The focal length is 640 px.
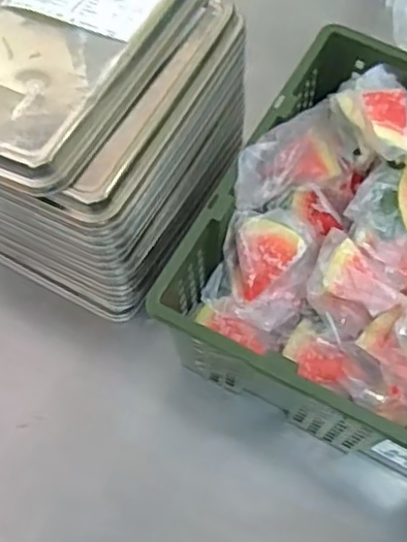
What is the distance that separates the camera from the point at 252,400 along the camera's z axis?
681 millimetres

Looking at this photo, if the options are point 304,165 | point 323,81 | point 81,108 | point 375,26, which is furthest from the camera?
point 375,26

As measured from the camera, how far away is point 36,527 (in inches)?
24.36

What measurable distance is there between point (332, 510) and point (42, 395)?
327 mm

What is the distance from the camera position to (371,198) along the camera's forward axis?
0.629 meters

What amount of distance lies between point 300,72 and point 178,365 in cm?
32.4

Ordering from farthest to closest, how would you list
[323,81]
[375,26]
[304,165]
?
[375,26] > [323,81] > [304,165]

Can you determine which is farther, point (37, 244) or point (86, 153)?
point (37, 244)

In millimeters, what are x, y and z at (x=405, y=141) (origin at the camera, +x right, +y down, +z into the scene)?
(189, -119, 619)

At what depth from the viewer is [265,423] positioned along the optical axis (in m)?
0.674

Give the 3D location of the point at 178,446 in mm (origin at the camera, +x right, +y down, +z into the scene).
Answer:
(-27, 184, 656)

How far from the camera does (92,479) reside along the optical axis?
642 millimetres

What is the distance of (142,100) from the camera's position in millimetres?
606

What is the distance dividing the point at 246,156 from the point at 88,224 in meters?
0.153

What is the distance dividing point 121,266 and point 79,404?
0.518 ft

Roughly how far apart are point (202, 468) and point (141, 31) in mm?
425

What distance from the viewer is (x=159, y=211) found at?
65.3 centimetres

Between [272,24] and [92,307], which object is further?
[272,24]

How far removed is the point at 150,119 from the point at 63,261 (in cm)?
18.0

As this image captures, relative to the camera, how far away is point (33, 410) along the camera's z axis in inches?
26.67

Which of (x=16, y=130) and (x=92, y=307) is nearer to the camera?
(x=16, y=130)

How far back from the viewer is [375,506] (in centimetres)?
62.7

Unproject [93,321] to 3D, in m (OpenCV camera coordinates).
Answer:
(-0.123, 0.057, 0.713)
